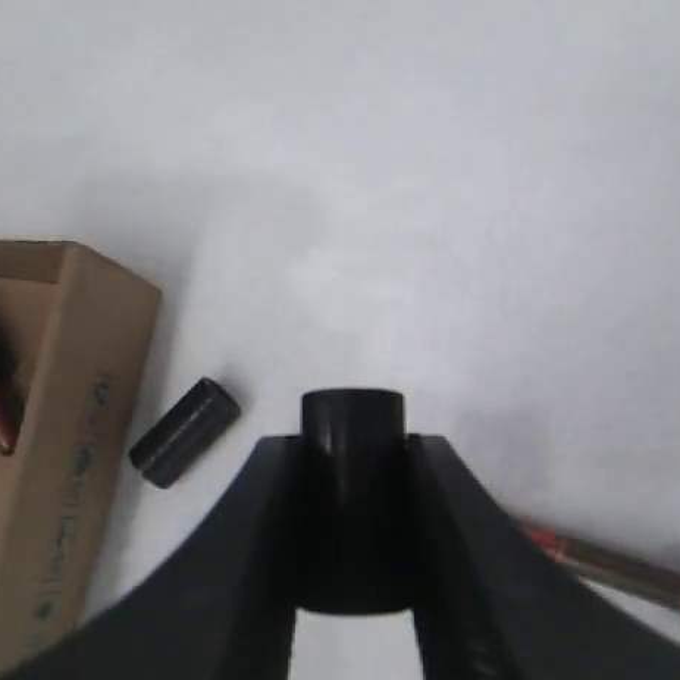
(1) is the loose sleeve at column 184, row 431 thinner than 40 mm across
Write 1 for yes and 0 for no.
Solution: 1
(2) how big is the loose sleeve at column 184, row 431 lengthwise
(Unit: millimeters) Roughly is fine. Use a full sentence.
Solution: At its longest, the loose sleeve at column 184, row 431 measures roughly 37 mm.
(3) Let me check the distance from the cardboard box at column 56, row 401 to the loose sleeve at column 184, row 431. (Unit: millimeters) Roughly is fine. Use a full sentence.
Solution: The real-world distance between the cardboard box and the loose sleeve at column 184, row 431 is approximately 40 mm.
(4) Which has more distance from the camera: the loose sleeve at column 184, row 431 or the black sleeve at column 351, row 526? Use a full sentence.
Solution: Of the black sleeve at column 351, row 526 and the loose sleeve at column 184, row 431, the one with the larger depth is the loose sleeve.
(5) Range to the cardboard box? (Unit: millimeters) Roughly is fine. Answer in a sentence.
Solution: The camera's distance to the cardboard box comes out to 209 mm.
